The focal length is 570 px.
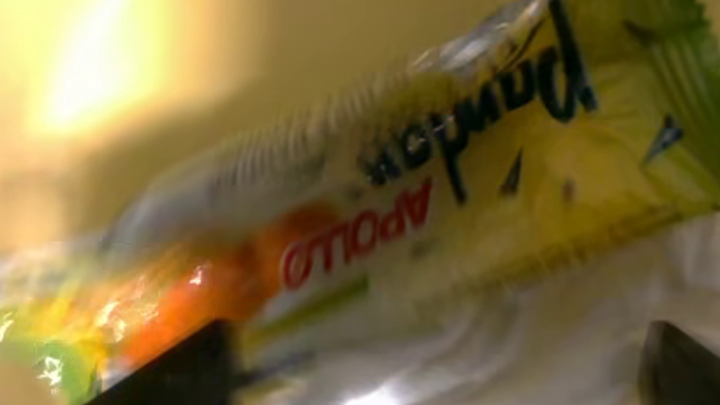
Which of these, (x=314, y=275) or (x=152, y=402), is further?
(x=314, y=275)

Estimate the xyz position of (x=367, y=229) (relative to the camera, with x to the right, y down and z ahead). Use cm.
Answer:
(0.2, 0.4, 9.2)

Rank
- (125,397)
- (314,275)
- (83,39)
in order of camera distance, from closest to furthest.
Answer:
1. (125,397)
2. (314,275)
3. (83,39)

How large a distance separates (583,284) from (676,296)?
0.047 feet

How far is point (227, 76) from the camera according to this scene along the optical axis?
0.378 feet

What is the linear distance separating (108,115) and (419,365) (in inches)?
3.12

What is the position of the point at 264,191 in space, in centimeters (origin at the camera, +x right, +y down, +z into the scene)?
(-1.5, -0.2, 9.7)

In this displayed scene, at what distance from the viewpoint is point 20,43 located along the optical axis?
0.112m

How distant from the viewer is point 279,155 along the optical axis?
3.82 inches

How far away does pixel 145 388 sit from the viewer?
0.075m

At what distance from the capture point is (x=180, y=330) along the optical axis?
0.103 meters

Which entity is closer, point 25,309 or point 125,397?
point 125,397

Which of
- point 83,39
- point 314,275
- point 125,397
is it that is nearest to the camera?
point 125,397

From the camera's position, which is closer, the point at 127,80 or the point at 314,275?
the point at 314,275

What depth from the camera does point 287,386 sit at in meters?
0.096

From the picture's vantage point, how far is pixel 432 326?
0.089 metres

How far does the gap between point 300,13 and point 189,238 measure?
0.150ft

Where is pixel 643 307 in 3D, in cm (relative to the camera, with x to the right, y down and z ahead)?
(4.3, 1.6, 8.4)

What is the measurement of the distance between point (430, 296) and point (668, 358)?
3.6 centimetres

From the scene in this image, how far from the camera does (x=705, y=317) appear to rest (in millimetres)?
83

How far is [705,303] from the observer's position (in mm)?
82
